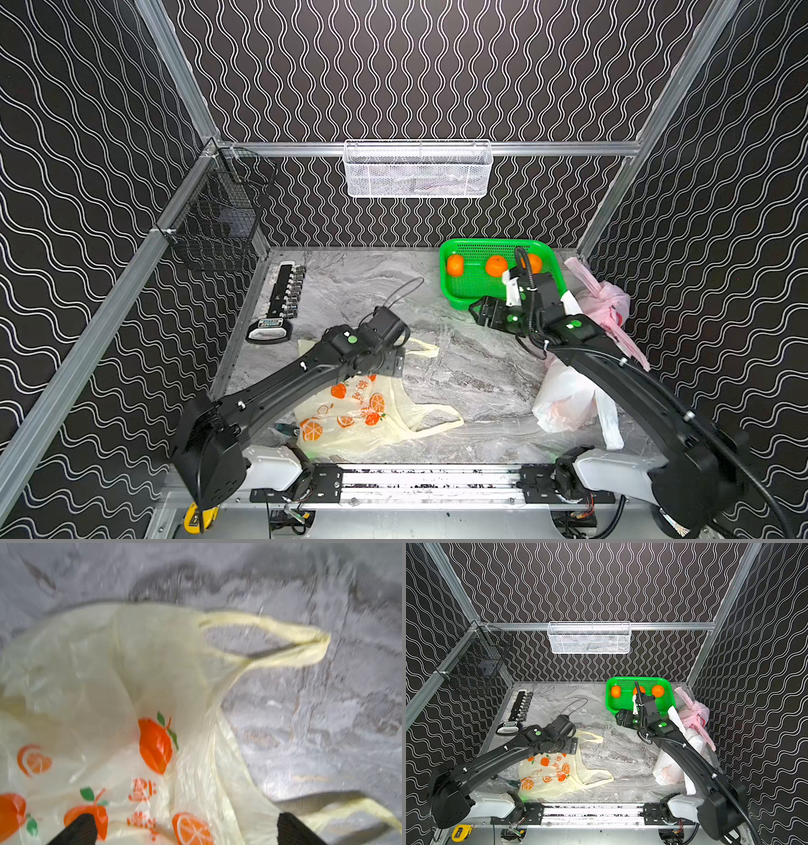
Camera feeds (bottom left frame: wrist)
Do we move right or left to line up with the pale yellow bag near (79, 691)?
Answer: Left
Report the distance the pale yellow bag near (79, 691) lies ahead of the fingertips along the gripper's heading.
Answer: 12.3 centimeters
